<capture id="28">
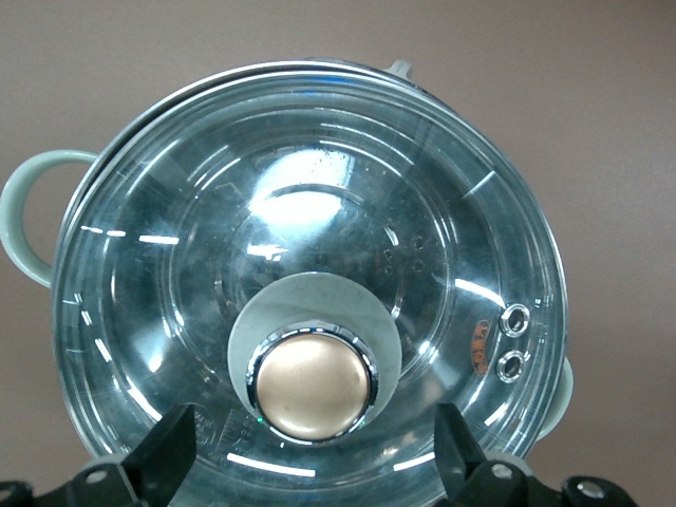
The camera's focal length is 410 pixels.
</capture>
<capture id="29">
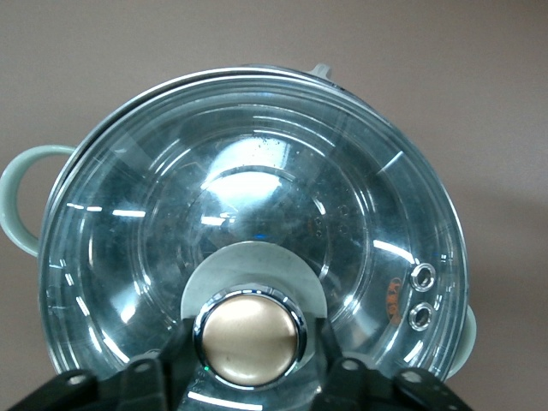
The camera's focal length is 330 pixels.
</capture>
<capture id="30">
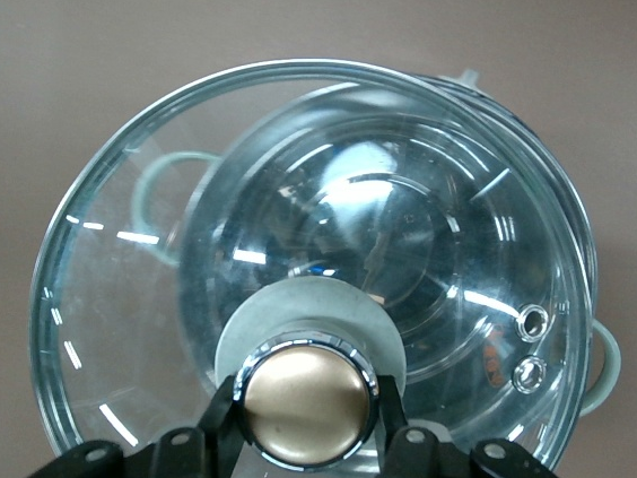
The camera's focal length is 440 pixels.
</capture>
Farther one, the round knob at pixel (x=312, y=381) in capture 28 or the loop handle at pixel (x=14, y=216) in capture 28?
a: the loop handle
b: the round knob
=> a
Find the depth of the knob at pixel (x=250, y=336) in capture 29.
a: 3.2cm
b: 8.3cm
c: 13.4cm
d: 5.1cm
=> c
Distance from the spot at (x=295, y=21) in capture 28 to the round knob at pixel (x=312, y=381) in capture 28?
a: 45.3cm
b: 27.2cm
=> b
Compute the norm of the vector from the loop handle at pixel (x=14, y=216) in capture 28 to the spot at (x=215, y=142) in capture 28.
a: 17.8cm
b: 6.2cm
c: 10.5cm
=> c
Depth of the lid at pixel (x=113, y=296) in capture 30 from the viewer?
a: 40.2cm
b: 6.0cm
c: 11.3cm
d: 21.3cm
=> d
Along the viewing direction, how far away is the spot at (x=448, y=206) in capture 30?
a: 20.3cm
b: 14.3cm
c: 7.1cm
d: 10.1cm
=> a
